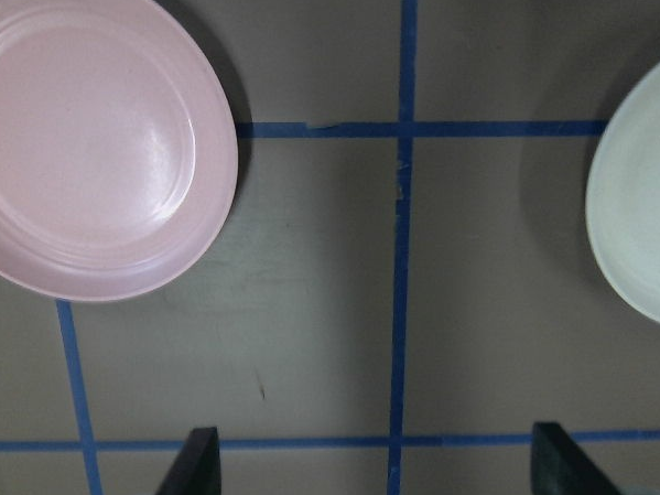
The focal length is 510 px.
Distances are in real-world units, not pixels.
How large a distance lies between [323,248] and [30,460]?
29.4 cm

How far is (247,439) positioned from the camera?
40.3 cm

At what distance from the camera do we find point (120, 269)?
346 mm

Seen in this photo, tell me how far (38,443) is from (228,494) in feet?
0.51

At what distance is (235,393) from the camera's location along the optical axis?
39.0cm

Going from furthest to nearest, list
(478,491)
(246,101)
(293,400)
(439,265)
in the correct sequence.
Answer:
(478,491)
(293,400)
(439,265)
(246,101)

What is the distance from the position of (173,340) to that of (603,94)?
0.34 m

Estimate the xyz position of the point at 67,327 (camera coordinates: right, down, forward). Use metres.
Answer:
(-0.191, 0.059, 0.373)

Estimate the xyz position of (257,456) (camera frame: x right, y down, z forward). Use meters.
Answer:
(-0.058, 0.168, 0.407)

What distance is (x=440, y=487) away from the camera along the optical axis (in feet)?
1.37

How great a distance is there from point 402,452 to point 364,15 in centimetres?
32.2

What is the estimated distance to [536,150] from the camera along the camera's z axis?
1.108 ft

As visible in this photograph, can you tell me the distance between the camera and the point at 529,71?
324 millimetres

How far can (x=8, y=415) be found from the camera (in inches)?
15.52

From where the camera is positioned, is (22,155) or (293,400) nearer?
(22,155)

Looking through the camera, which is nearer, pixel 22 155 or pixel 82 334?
pixel 22 155

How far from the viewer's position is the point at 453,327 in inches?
14.78

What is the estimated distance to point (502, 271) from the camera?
36.2cm

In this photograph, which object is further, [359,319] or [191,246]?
[359,319]

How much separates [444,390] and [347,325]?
9.3 cm

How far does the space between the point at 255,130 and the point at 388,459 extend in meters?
0.28

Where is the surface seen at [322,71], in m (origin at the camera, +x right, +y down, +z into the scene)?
(-0.005, -0.111, 0.324)

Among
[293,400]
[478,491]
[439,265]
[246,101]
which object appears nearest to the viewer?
[246,101]
